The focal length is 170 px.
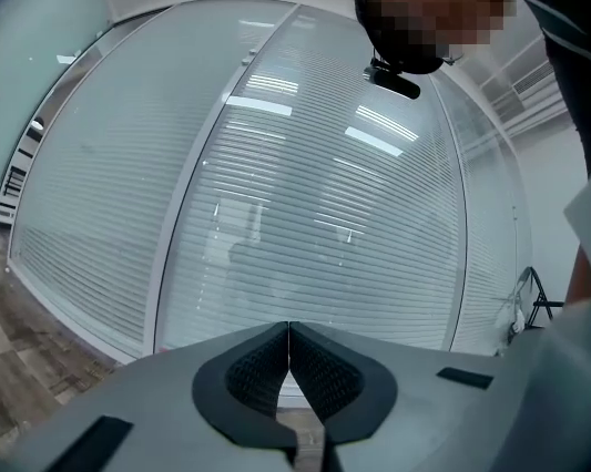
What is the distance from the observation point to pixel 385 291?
48.0 centimetres

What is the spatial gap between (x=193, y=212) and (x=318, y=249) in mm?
352

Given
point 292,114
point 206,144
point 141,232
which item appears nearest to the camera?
point 141,232

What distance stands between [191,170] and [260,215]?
0.23m

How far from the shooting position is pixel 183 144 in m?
0.40

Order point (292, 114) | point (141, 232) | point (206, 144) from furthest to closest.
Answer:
point (292, 114) → point (206, 144) → point (141, 232)

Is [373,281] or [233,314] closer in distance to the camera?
[233,314]

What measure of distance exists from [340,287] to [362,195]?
28.9cm

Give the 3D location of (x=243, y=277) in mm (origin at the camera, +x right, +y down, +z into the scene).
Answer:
(-133, 106, 407)

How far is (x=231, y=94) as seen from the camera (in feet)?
1.49

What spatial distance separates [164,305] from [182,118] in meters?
0.56

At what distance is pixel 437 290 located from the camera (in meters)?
0.53

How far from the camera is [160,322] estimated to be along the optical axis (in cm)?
32.7

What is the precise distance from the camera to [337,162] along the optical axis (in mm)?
500

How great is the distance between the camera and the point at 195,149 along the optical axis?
1.297ft

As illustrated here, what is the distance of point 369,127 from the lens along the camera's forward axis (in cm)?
54.8

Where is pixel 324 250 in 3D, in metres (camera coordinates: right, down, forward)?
(0.080, 0.041, 0.459)

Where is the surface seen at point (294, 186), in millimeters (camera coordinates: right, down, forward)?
(-3, -139, 462)

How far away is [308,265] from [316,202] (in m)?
0.18

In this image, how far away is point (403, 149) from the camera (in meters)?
0.57

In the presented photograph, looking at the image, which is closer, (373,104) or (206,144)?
(206,144)

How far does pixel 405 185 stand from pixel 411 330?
52.4cm

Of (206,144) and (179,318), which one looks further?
(206,144)
